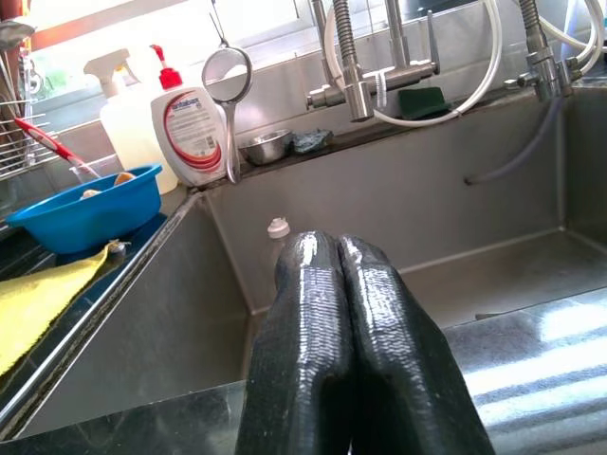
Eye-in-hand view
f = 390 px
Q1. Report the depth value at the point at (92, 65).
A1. I'd estimate 537 millimetres.

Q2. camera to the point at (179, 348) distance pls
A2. Looks like 354 millimetres.

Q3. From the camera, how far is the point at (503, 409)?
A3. It's about 109 millimetres away.

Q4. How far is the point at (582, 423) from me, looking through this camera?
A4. It's about 101 millimetres away.

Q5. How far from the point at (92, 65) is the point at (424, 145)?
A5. The distance is about 488 millimetres.

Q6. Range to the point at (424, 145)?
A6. It's 550 millimetres away.

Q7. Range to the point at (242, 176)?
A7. 560 millimetres, roughly.

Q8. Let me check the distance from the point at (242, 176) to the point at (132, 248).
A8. I'd say 227 millimetres.

